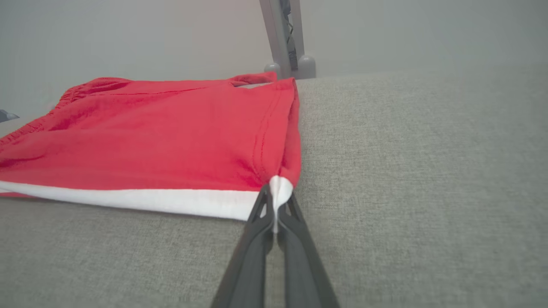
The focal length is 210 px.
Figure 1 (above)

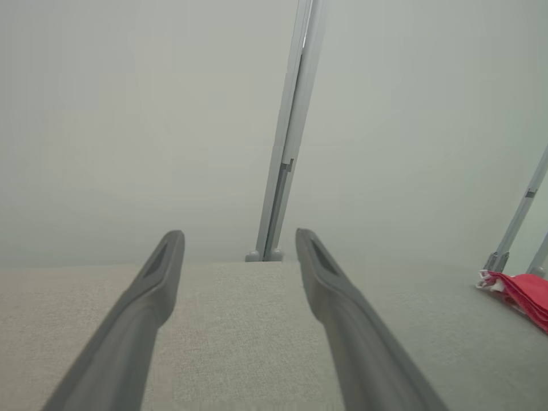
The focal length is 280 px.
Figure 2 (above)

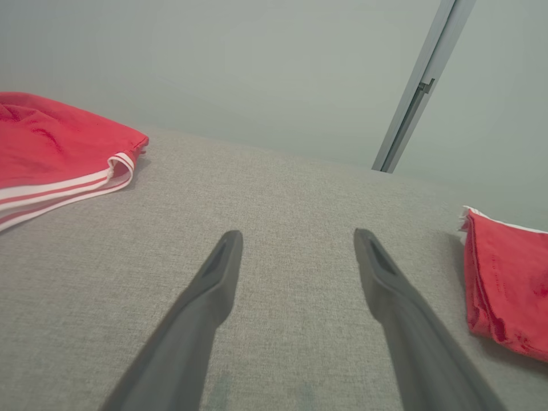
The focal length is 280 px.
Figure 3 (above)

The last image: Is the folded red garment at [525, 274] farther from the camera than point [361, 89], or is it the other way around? point [361, 89]
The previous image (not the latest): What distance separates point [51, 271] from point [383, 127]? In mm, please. 803
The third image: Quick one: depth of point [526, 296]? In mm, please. 195
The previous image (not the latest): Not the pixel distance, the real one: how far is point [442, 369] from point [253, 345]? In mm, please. 201
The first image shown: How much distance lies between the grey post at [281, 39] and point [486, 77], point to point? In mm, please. 348
